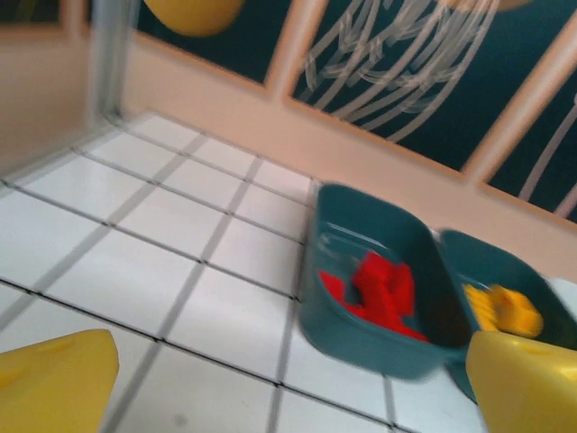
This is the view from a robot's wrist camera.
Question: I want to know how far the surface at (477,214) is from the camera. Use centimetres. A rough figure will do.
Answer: Maybe 61 centimetres.

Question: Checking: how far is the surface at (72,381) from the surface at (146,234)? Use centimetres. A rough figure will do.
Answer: Estimated: 30 centimetres.

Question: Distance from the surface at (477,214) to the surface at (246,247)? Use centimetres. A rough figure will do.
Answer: approx 43 centimetres

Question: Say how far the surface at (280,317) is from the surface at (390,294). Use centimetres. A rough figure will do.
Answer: Looks like 13 centimetres.

